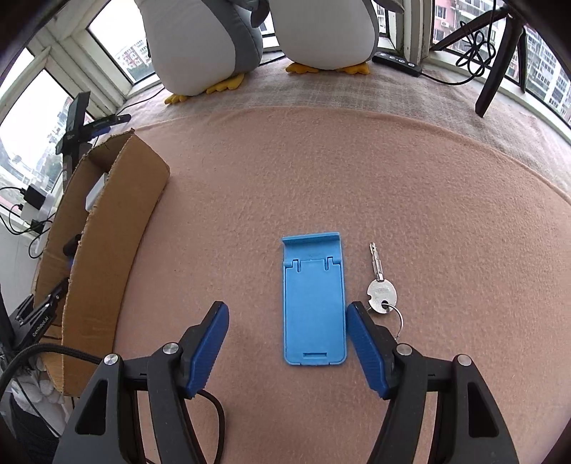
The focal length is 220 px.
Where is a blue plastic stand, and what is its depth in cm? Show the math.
Pixel: (314, 284)
Edge pixels: (283, 300), (344, 298)
Size in the image = √((344 − 283)² + (300 − 298)²) = 61 px
Physical size ≈ 3.5 cm
Distance = focal length × physical size ÷ size in the image = 220 × 3.5 ÷ 61 = 12.6 cm
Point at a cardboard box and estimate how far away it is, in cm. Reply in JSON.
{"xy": [114, 227], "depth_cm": 14.1}
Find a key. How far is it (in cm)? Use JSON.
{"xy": [381, 292], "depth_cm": 11.6}
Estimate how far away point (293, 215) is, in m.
0.15
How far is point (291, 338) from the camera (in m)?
0.12
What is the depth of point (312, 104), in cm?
18.7
